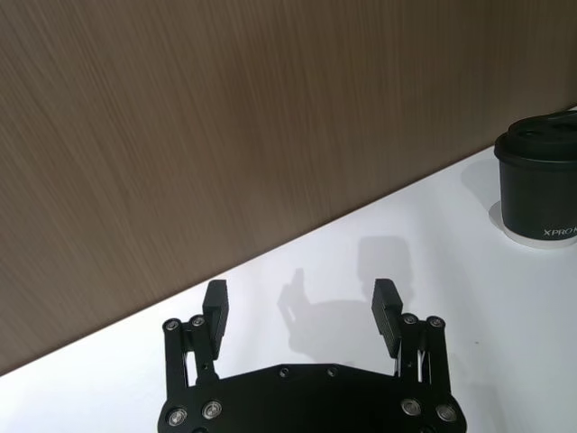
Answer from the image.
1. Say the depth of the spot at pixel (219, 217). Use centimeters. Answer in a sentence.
The distance from the camera to the spot at pixel (219, 217) comes out to 38.2 centimetres.
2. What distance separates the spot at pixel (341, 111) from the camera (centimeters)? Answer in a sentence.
The spot at pixel (341, 111) has a depth from the camera of 39.9 centimetres.
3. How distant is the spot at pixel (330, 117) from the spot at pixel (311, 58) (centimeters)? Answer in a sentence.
The distance separating the spot at pixel (311, 58) and the spot at pixel (330, 117) is roughly 6.7 centimetres.
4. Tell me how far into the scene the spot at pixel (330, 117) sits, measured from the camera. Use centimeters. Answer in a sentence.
In camera coordinates, the spot at pixel (330, 117) has a depth of 39.5 centimetres.
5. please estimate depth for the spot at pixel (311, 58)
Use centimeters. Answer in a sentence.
The camera is separated from the spot at pixel (311, 58) by 35.8 centimetres.
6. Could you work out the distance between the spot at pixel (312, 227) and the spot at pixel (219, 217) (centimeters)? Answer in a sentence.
The distance separating the spot at pixel (312, 227) and the spot at pixel (219, 217) is roughly 12.2 centimetres.
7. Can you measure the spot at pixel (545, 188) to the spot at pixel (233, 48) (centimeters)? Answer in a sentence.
A straight line from the spot at pixel (545, 188) to the spot at pixel (233, 48) would be 29.6 centimetres long.
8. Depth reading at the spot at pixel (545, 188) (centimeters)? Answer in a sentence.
The z-distance from the camera to the spot at pixel (545, 188) is 29.2 centimetres.
